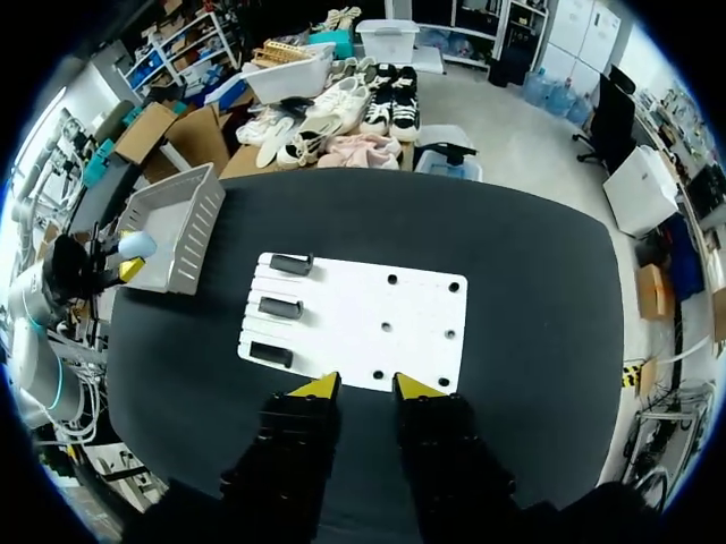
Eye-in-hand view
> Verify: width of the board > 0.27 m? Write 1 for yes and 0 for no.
0
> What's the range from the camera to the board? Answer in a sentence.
It's about 0.292 m away.
